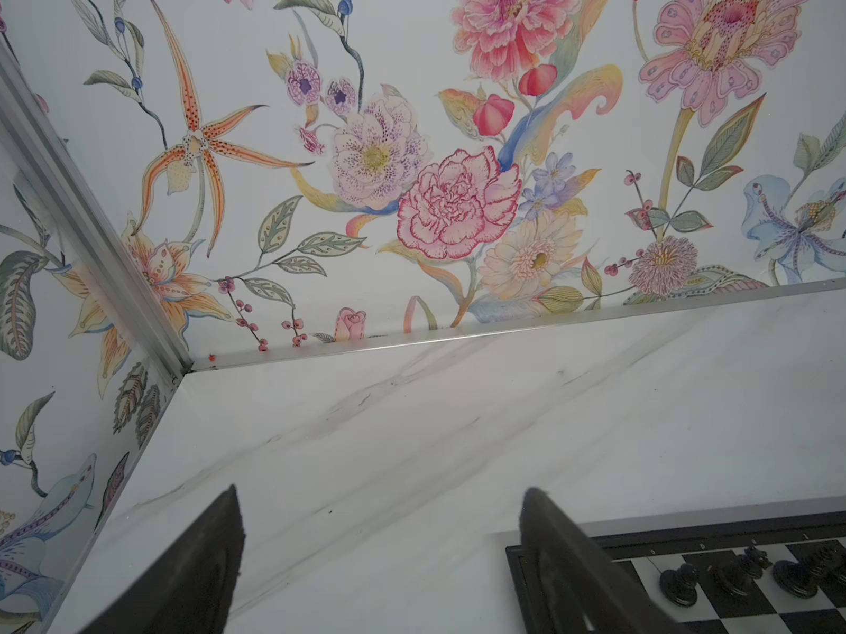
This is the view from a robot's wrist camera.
gripper move toward the black pawn at (x=734, y=577) (cm; count right and down and forward as positive): (+23.5, +16.7, +7.2)
